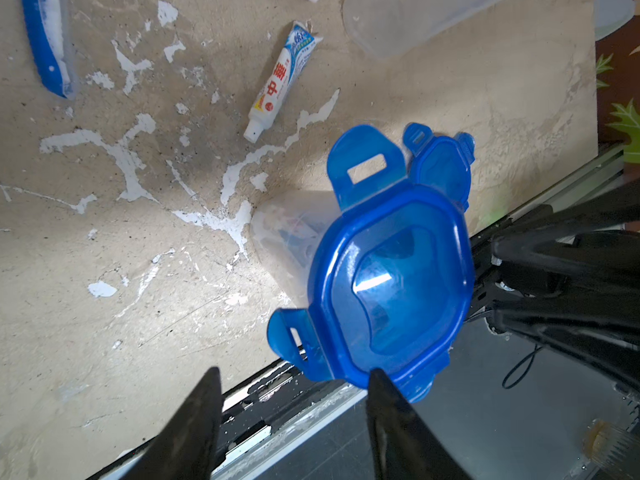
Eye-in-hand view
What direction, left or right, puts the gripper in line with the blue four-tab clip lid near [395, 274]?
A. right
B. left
A
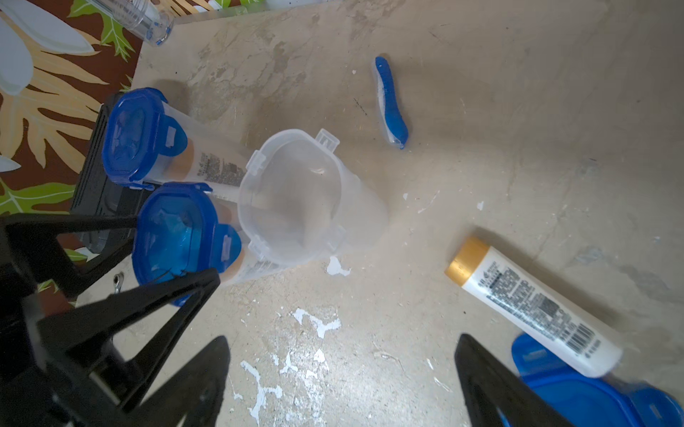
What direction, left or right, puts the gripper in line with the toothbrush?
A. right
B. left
A
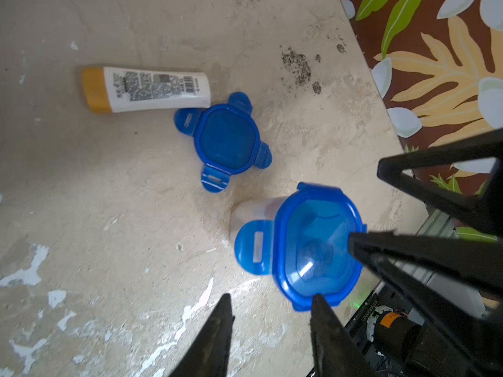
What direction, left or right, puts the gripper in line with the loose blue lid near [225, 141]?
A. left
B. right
A
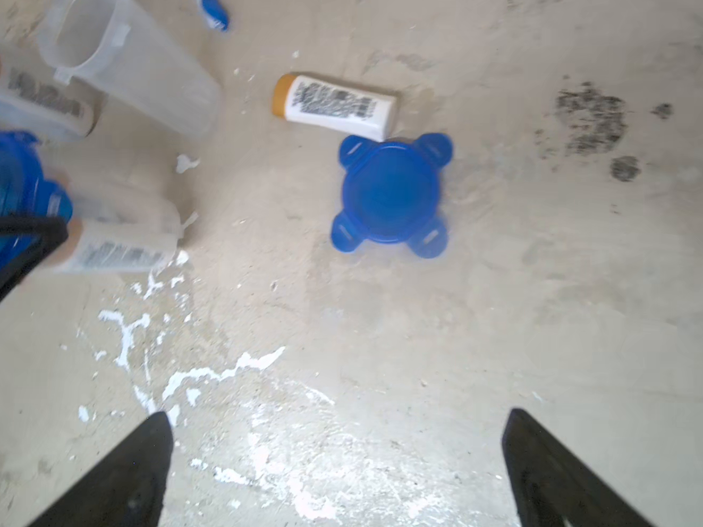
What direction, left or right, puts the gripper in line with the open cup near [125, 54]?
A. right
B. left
B
